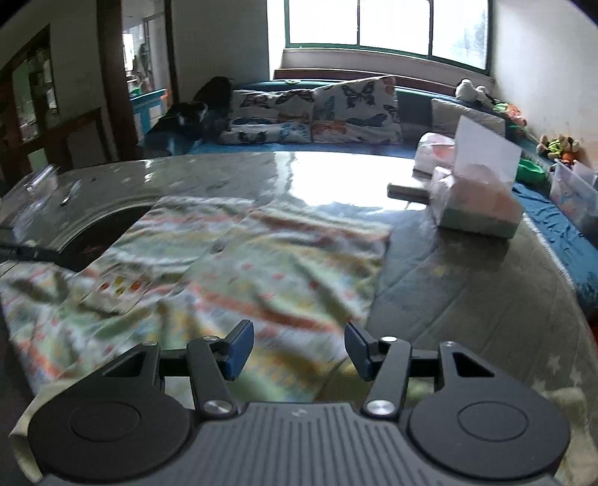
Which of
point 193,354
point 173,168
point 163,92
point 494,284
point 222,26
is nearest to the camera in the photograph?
point 193,354

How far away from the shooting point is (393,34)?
189.4 centimetres

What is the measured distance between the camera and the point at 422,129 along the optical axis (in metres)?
1.665

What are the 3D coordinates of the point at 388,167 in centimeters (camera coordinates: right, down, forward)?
(16.7, -17.0, 47.9)

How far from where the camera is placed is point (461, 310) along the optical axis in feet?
0.738

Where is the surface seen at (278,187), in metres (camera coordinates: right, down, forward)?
(-0.031, -0.109, 0.413)

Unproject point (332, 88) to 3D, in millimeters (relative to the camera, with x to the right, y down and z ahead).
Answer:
(221, -1118, 1571)

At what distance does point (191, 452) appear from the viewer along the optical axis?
1.59 inches

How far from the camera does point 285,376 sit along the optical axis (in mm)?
180

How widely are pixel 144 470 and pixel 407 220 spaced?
1.196 ft

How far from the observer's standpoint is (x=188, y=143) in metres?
1.475

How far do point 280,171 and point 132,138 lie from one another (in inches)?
108.21

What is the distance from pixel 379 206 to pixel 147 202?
0.366m

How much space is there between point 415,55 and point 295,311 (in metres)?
2.884

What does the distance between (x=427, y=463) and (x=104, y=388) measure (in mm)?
76

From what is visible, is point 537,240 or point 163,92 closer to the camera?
point 537,240

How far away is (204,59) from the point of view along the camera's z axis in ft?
5.377

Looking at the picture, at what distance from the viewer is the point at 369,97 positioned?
61.37 inches

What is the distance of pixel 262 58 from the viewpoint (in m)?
1.649

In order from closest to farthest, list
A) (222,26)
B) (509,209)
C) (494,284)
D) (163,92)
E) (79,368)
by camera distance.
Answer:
(79,368)
(494,284)
(509,209)
(222,26)
(163,92)

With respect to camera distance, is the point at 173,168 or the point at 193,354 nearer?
the point at 193,354

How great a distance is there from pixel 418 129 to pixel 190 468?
2.077 metres

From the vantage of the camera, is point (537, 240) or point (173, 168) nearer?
point (537, 240)
